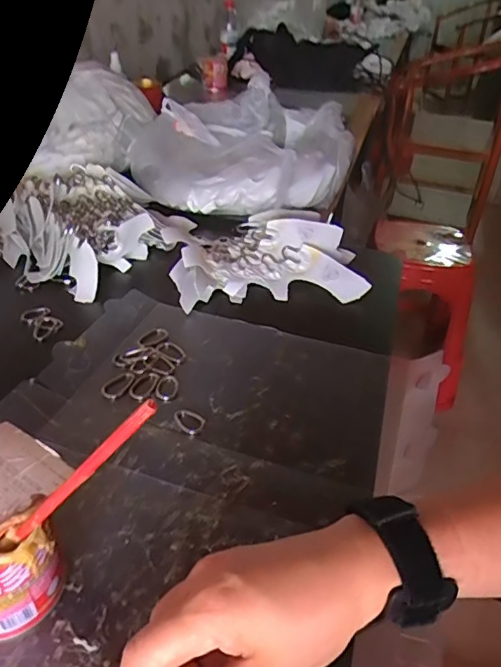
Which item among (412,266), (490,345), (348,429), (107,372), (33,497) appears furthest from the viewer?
(490,345)

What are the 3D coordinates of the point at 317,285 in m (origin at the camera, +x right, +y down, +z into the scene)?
(0.076, -0.055, 0.592)

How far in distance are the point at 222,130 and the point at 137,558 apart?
0.73 metres

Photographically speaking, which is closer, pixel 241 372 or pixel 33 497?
pixel 33 497

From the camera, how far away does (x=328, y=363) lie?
0.49m

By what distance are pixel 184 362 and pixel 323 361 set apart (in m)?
0.13

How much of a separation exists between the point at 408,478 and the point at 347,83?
154.9cm

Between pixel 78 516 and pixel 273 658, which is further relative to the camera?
pixel 78 516

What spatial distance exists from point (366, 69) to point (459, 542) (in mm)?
1576

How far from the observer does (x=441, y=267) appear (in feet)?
4.33

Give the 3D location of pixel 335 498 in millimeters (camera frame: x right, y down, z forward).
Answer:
(60, 116, 366)

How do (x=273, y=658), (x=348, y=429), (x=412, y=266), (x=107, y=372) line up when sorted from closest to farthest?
(x=273, y=658) → (x=348, y=429) → (x=107, y=372) → (x=412, y=266)

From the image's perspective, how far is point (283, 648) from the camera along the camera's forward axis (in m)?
0.23

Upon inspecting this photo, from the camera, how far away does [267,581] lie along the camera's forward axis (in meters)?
0.23

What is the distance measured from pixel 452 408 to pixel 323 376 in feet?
4.24

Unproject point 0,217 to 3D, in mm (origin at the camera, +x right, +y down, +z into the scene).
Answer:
(-292, -135, 606)

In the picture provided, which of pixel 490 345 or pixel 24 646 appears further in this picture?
pixel 490 345

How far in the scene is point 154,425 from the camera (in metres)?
0.42

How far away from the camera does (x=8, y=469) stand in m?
0.30

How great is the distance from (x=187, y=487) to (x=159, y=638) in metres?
0.15

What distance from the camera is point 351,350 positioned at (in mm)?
509

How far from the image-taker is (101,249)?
0.59 m

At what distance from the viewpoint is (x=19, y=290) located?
58.8cm
